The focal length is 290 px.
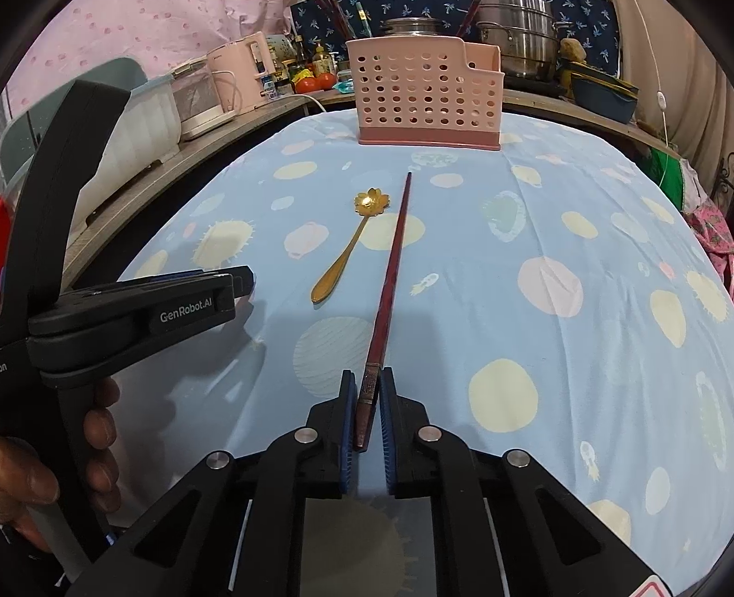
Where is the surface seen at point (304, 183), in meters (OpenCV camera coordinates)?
(-0.065, -0.120, 0.279)

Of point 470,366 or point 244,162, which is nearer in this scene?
point 470,366

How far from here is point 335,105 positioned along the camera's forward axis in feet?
2.215

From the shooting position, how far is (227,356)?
14.8 centimetres

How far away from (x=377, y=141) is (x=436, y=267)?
24.6cm

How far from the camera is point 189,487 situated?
0.162 ft

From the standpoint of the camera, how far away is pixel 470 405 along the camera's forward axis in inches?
4.44

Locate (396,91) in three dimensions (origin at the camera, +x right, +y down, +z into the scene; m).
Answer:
(0.035, -0.248, 0.278)

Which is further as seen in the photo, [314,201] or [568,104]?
[568,104]

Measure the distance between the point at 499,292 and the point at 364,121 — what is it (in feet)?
0.954

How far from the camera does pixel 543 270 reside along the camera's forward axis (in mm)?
158

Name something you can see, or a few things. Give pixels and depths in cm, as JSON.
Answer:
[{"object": "table", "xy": [575, 229], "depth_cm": 18.1}, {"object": "dark red chopstick", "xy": [390, 271], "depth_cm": 17.1}, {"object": "pink utensil basket", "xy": [427, 90], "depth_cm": 27.0}]

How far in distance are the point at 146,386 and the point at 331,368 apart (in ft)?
0.418

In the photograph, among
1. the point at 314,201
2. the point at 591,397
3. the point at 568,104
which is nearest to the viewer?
the point at 591,397

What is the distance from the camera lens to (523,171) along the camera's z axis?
249 millimetres

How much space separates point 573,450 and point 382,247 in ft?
0.534

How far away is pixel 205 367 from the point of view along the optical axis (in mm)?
145

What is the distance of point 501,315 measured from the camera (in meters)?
0.141
